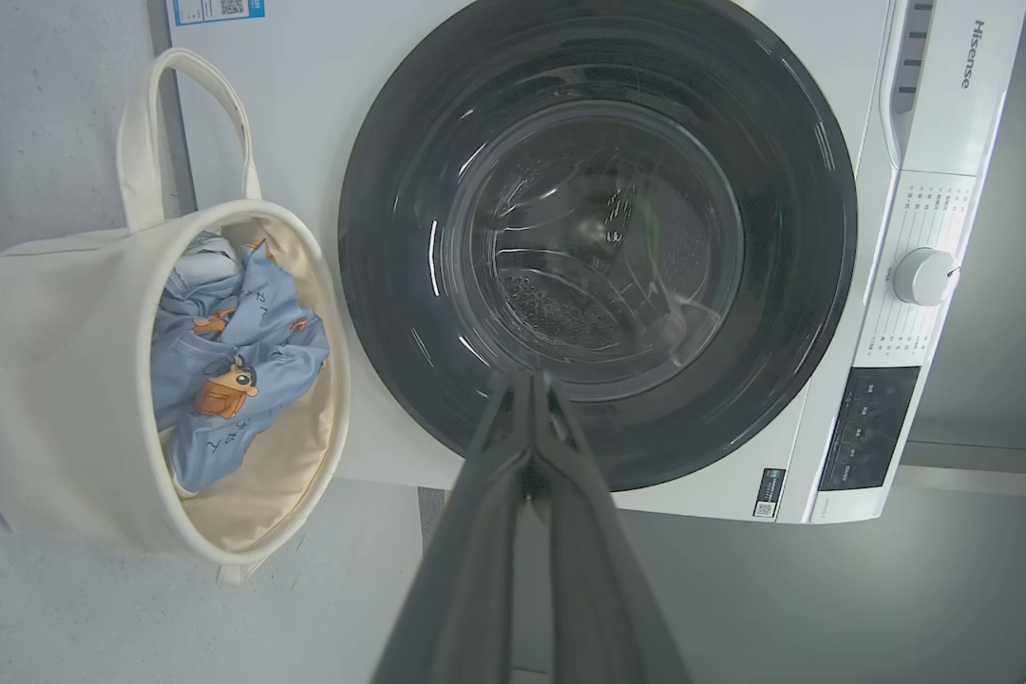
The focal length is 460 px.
How wide is the round white dial where the fingers would close on it?
[A] 4 centimetres
[B] 3 centimetres
[C] 6 centimetres
C
In the actual world, the round white dial located at (922, 278) is how far from the washing machine located at (632, 196)?
[A] 29 centimetres
[B] 46 centimetres
A
Estimate depth: the round white dial.
[A] 85 centimetres
[B] 44 centimetres
B
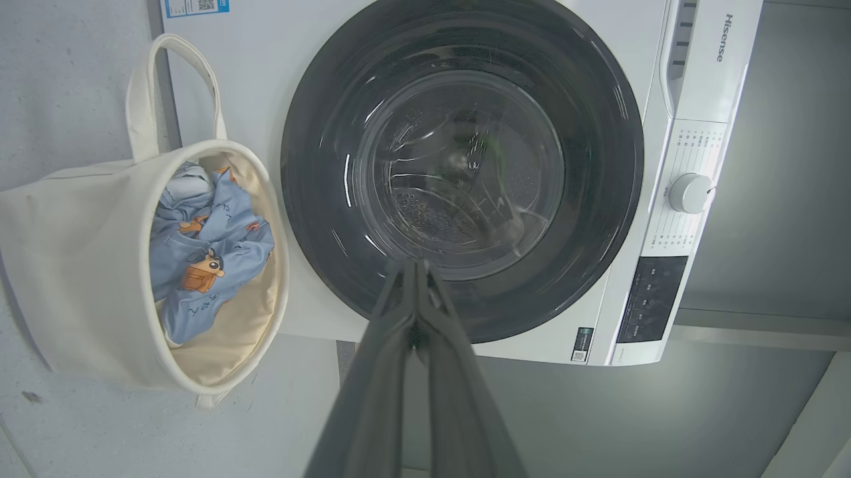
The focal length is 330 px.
In the actual world, the round white dial located at (689, 194) is how far from the handle located at (143, 125)?
[A] 66 centimetres
[B] 38 centimetres
A
Estimate depth: the washing machine.
[A] 29 centimetres
[B] 49 centimetres
B
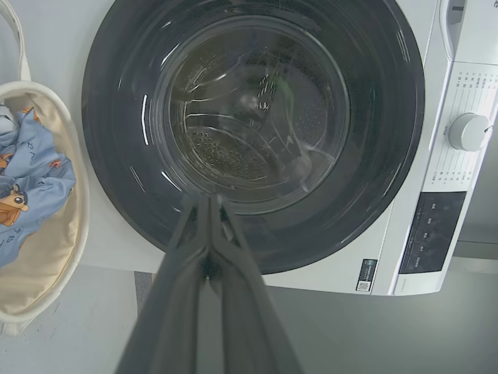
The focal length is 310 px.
In the actual world, the round white dial located at (468, 133) is how far from the washing machine located at (281, 75)?
[A] 42 centimetres
[B] 29 centimetres
B
Estimate depth: the washing machine.
[A] 49 centimetres
[B] 94 centimetres
A
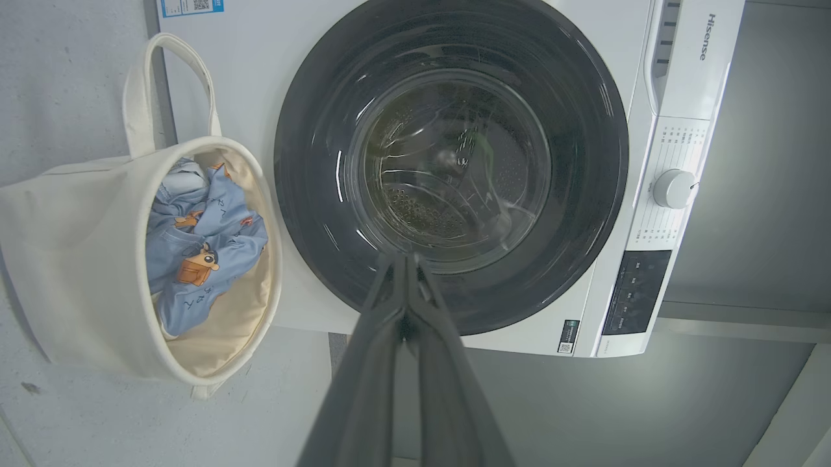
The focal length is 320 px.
In the actual world, the handle located at (137, 109) is how far from the washing machine located at (477, 131)?
[A] 42 centimetres
[B] 21 centimetres
A
Estimate depth: the washing machine.
[A] 25 centimetres
[B] 49 centimetres
B
